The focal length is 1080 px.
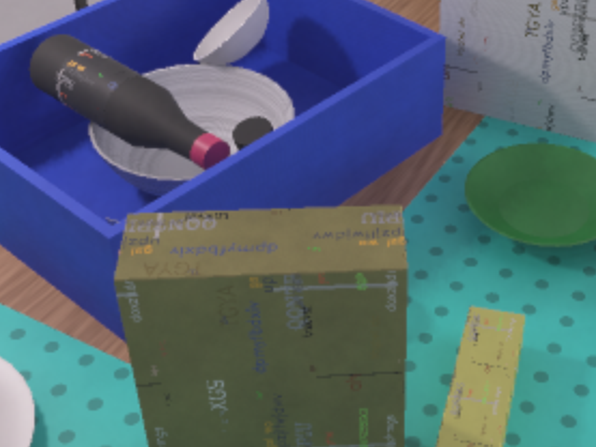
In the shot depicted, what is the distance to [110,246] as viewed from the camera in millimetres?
852

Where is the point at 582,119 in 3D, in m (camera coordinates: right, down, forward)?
(0.294, -0.108, 1.095)

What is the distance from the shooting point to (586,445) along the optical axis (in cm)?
81.9

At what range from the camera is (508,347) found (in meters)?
0.85

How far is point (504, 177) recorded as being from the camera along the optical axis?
3.465ft

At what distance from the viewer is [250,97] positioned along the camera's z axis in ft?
3.67

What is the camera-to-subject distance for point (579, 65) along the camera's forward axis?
105.7 centimetres

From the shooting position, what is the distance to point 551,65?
107.2 cm

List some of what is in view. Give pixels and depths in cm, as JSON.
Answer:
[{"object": "plate", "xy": [543, 194], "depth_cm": 104.1}, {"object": "bottle", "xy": [121, 99], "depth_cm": 98.4}]

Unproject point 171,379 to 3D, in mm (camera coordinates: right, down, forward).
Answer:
(-78, 98, 708)

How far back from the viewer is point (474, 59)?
3.647 ft

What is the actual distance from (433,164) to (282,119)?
15.8 cm

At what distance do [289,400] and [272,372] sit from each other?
1.16 inches
